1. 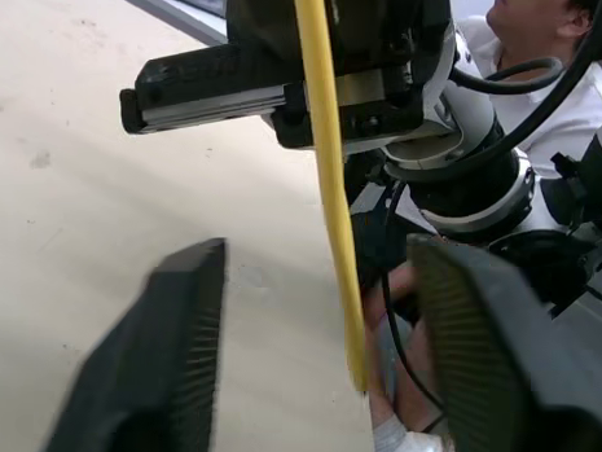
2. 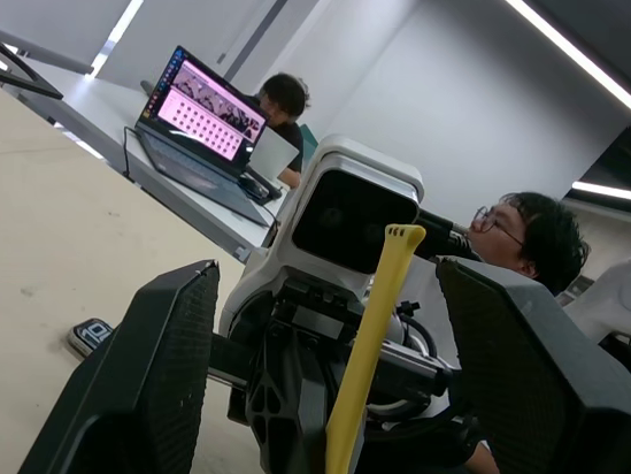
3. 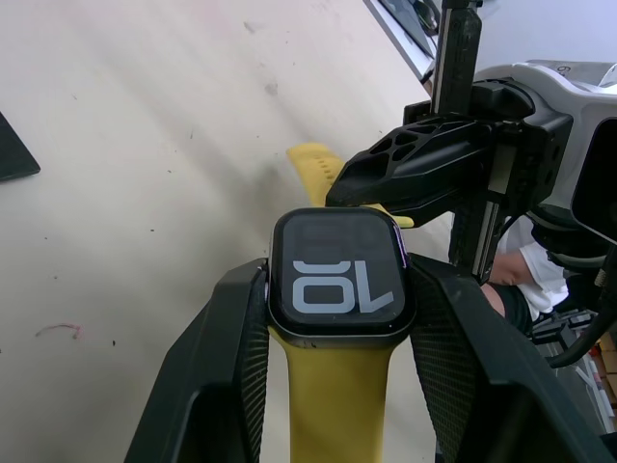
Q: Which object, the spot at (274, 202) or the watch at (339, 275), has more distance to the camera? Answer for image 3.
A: The spot at (274, 202), it's more distant.
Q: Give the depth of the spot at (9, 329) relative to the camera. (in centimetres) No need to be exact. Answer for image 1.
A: Depth: 19 cm.
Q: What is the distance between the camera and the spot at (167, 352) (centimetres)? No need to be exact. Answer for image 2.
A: Looks like 7 cm.
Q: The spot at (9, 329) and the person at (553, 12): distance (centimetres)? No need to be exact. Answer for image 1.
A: It comes to 100 cm.
